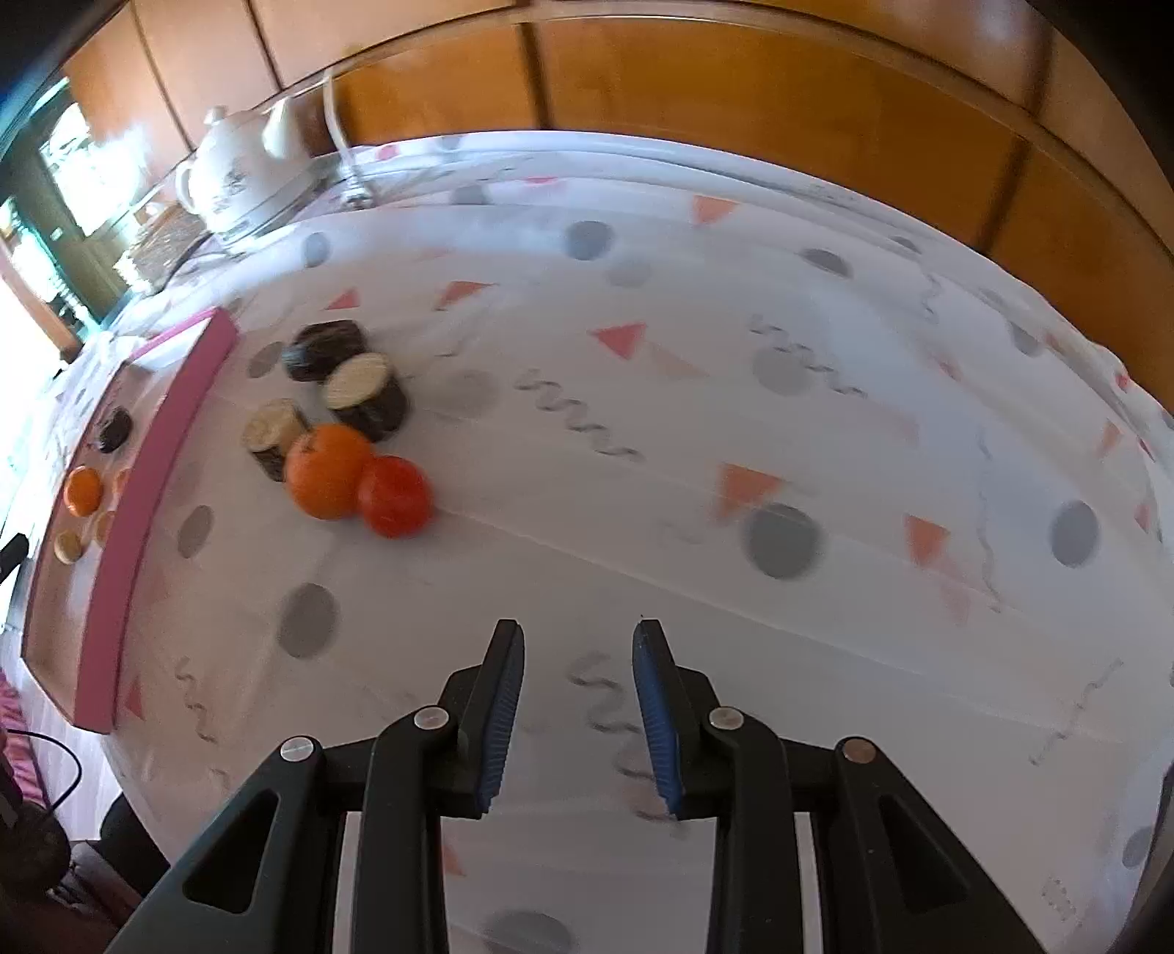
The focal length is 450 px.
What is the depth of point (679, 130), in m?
0.258
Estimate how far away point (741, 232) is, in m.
0.206
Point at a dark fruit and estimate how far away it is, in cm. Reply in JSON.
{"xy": [323, 351], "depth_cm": 18.8}
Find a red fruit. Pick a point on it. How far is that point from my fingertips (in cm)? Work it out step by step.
Where the fingertips would meet: pixel (580, 636), depth ≈ 12.9 cm
Red fruit: pixel (395, 496), depth ≈ 15.3 cm
Ahead = object depth − fingertip depth = 15.3 − 12.9 = 2.4 cm
Right of the fingertips ≈ -6.6 cm
Down from the fingertips ≈ -4.2 cm
Straight-line distance = √(ahead² + right² + down²) = √(2.4² + (-6.6)² + (-4.2)²) = 8.2 cm
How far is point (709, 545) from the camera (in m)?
0.157
